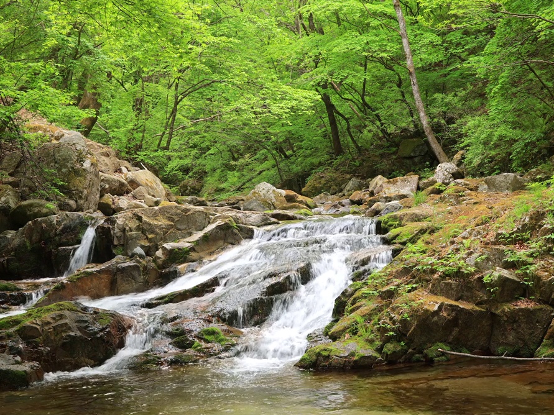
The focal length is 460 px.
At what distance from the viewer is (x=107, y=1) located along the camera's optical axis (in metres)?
6.15

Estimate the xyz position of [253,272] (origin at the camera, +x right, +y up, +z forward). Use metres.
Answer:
(-0.55, -1.50, 10.64)

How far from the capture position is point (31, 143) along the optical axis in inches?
501

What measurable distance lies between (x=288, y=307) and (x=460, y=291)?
3201 millimetres

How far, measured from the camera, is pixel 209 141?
26138mm

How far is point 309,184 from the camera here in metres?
22.8

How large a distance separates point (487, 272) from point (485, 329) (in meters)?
0.83

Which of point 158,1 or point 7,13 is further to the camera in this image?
point 7,13

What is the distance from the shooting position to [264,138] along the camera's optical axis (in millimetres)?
24433

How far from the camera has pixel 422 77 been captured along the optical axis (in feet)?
66.8

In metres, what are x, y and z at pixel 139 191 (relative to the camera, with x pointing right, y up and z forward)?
(-5.63, 0.67, 18.74)

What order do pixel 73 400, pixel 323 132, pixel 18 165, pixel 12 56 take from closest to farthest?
pixel 73 400 → pixel 12 56 → pixel 18 165 → pixel 323 132

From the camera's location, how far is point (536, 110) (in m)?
13.6

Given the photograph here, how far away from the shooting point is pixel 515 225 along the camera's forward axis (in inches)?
301

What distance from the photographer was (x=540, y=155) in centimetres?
1385

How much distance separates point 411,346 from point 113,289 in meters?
7.49

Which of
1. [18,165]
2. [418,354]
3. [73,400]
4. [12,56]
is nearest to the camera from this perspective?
[73,400]

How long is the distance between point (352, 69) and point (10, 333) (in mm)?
16246

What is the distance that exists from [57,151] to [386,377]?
14318 mm

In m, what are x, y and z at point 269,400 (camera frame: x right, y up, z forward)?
(-0.09, -2.14, 5.09)

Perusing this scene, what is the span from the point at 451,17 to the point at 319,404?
18.9 meters

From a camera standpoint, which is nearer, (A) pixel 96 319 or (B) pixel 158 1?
(B) pixel 158 1
